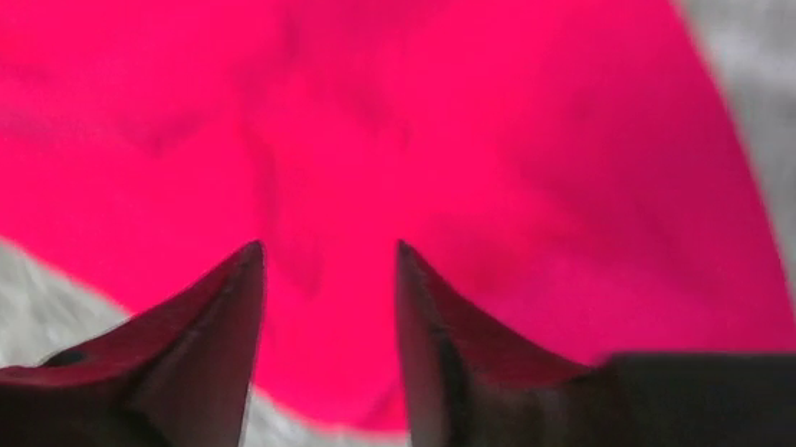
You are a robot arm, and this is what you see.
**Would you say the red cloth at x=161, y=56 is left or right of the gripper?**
left

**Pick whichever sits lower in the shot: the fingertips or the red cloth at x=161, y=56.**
the fingertips

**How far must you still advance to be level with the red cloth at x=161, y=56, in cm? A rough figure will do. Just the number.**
11

